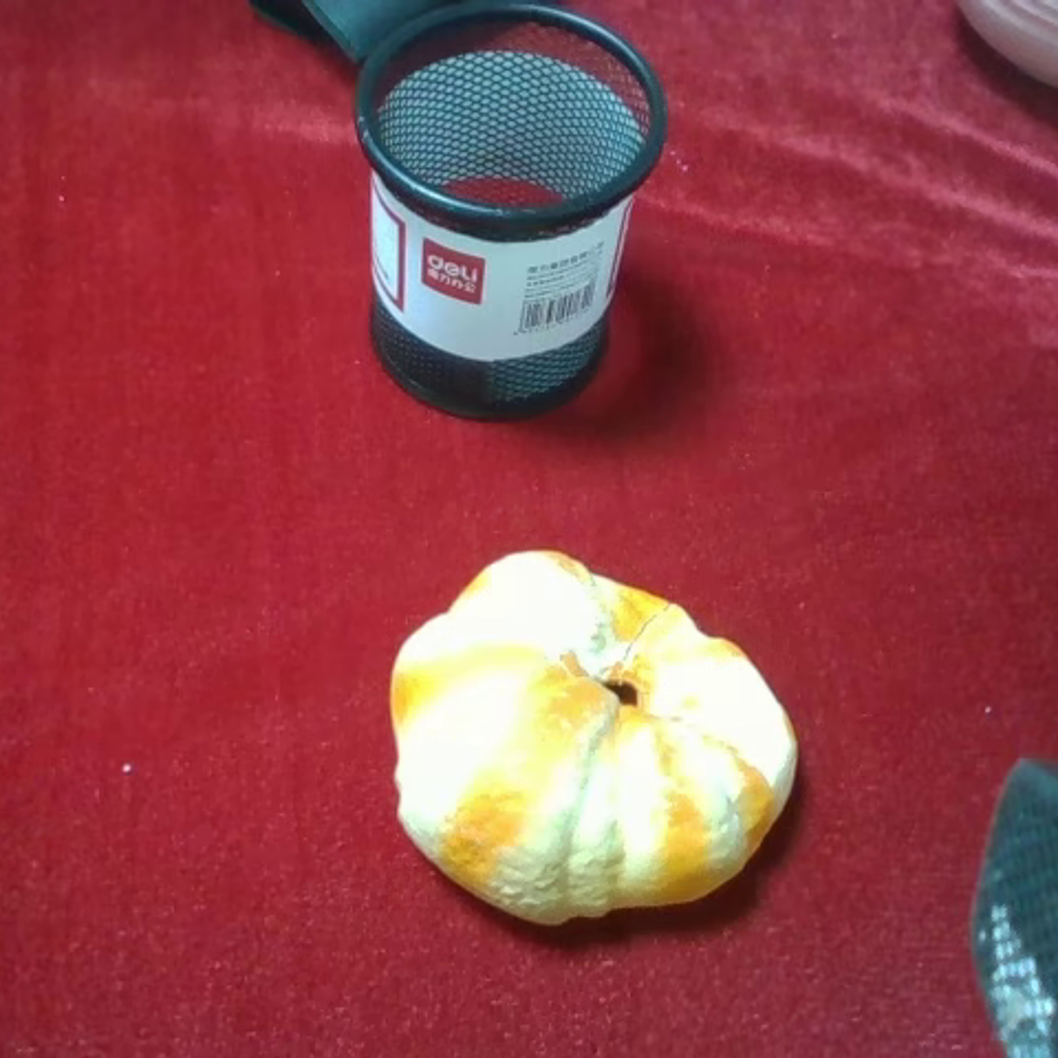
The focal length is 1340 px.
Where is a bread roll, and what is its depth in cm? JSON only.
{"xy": [591, 737], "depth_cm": 34.0}
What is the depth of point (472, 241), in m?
0.380
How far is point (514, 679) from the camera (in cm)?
34.8
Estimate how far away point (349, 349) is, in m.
0.466
